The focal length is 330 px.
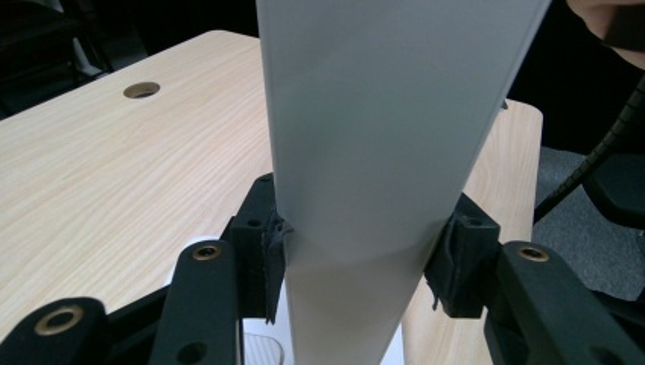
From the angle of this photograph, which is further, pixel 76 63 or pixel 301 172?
pixel 76 63

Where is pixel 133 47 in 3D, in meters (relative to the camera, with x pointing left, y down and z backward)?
(1.155, -0.822, -1.996)

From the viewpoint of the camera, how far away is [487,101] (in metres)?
0.06

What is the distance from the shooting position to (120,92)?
18.40 inches

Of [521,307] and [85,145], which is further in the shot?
[85,145]

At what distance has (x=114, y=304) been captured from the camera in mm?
241

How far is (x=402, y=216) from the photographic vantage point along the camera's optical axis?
82 millimetres

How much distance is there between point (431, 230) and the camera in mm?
85

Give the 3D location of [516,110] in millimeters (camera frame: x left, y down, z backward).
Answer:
(-267, -100, -452)

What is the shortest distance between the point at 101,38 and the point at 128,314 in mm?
2544

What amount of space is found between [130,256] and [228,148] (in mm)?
155

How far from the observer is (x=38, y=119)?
1.358 ft

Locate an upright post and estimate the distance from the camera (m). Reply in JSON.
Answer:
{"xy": [381, 152], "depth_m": 0.071}

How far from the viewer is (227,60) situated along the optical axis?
21.58 inches

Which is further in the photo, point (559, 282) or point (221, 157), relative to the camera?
point (221, 157)

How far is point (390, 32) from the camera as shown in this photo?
0.180ft

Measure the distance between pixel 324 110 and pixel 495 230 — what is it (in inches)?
1.93

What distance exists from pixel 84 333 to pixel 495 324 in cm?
7.9
